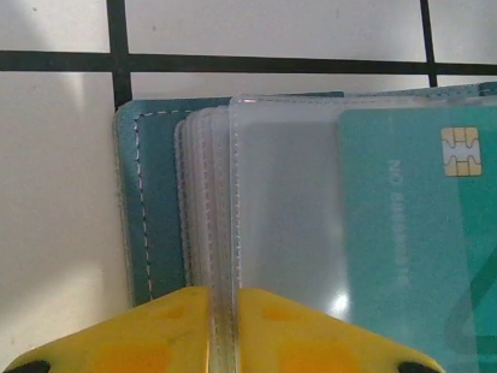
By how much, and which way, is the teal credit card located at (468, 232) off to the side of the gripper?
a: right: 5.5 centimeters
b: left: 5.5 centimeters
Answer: a
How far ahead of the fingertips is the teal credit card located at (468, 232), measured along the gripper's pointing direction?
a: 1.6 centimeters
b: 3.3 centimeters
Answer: a
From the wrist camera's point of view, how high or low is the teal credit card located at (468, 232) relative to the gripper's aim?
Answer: up: 0.7 centimeters
